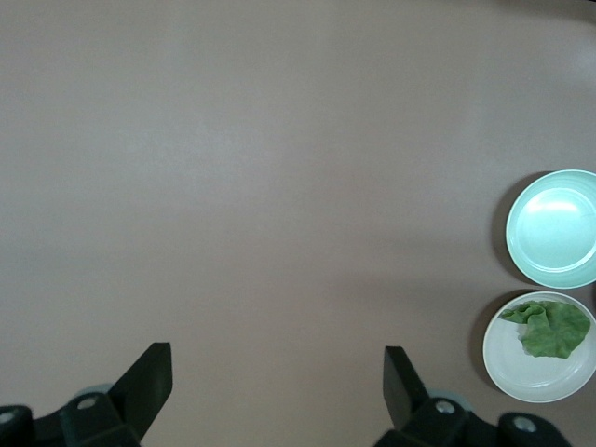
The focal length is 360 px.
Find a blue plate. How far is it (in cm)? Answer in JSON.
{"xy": [551, 223], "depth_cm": 60.5}
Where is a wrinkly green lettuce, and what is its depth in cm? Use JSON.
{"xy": [557, 325], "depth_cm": 61.3}
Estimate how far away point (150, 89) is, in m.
0.611
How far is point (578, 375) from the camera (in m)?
0.627
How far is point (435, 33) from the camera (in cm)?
59.1
